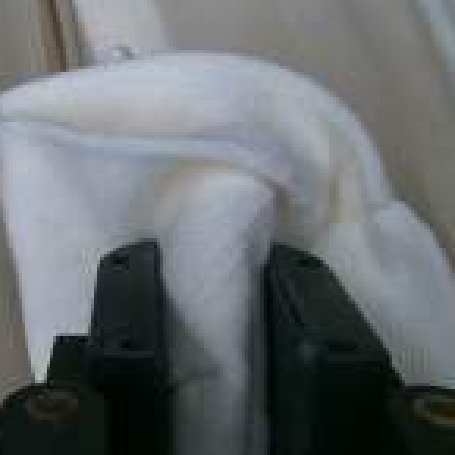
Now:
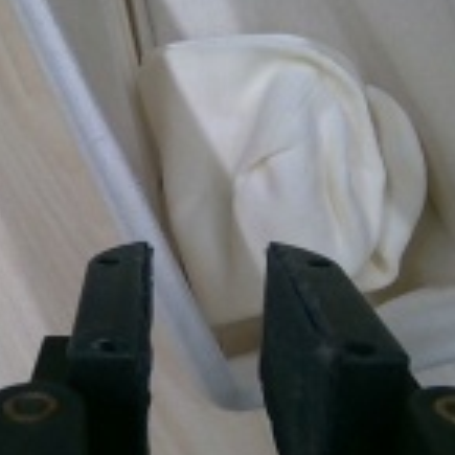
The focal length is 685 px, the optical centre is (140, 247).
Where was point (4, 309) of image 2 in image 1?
out of view
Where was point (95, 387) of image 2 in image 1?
on the gripper
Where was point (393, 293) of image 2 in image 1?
hidden
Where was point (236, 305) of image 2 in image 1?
out of view
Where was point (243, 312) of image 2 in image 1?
out of view
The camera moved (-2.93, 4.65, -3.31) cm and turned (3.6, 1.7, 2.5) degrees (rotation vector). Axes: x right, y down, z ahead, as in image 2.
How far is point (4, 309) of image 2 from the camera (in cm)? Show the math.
Match in image 1: out of view, so can't triangulate
Estimated depth ≈ 24.3 cm
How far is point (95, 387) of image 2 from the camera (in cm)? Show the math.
Match in image 1: it moves with the camera, so can't triangulate
Estimated depth ≈ 7.5 cm
